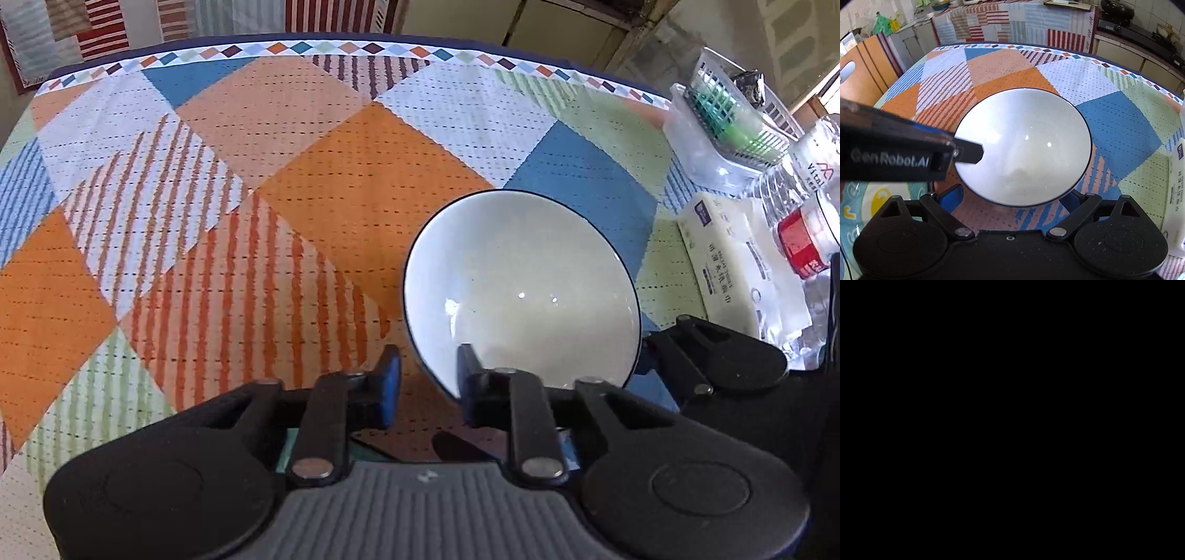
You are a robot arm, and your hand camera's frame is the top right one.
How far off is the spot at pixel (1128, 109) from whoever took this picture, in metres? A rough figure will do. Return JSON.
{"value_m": 0.20}
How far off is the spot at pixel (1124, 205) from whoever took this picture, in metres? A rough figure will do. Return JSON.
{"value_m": 0.07}
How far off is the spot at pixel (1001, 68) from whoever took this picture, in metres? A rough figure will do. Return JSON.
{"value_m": 0.29}
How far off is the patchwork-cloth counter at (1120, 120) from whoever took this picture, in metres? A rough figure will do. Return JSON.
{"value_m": 0.19}
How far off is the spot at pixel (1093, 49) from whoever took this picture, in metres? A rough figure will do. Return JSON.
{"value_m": 0.78}
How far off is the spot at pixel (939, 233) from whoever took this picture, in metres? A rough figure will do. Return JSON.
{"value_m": 0.05}
